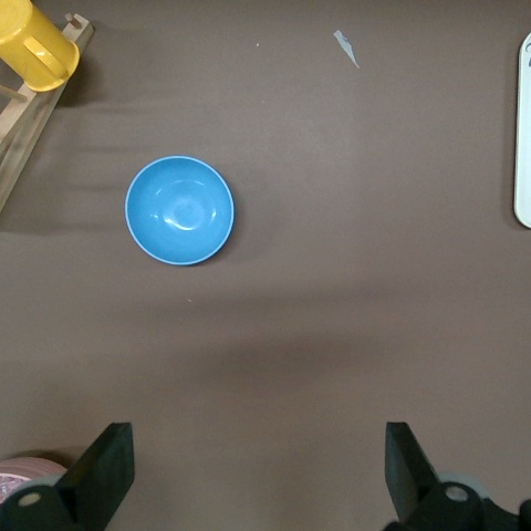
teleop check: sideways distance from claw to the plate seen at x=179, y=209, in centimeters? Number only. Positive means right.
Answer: -13.4
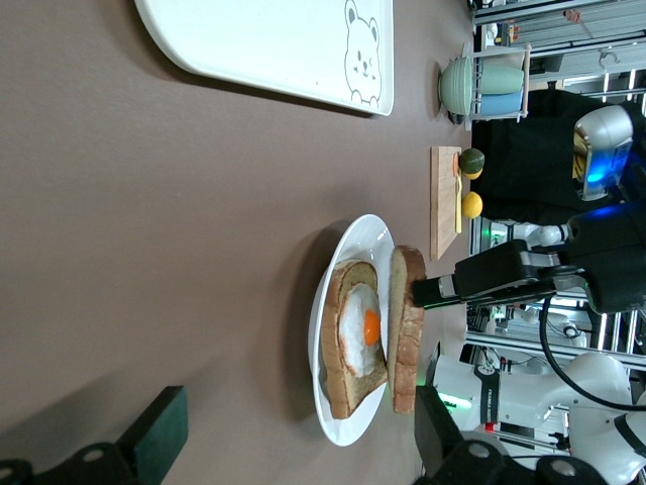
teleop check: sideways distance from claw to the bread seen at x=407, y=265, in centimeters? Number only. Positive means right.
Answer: 8.6
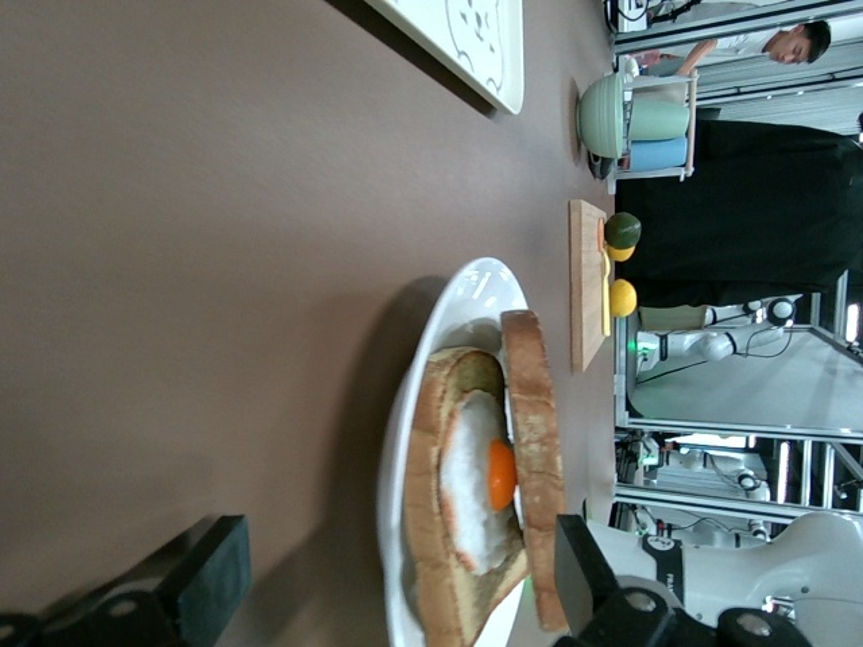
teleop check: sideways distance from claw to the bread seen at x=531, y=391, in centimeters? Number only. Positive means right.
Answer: 5.2
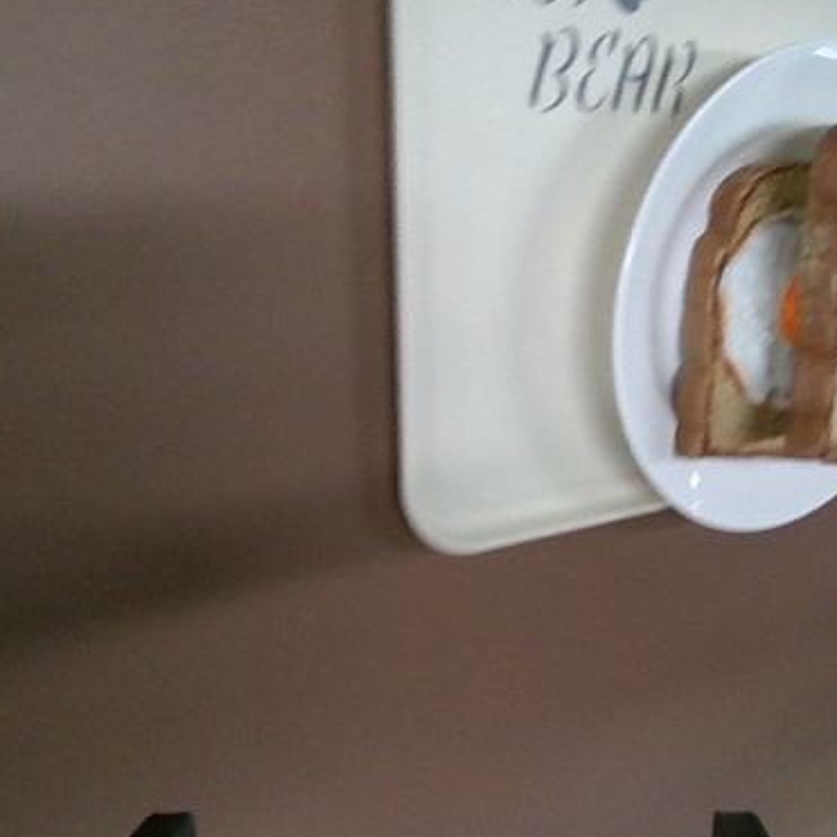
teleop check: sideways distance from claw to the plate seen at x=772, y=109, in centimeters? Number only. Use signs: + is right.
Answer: 12.8
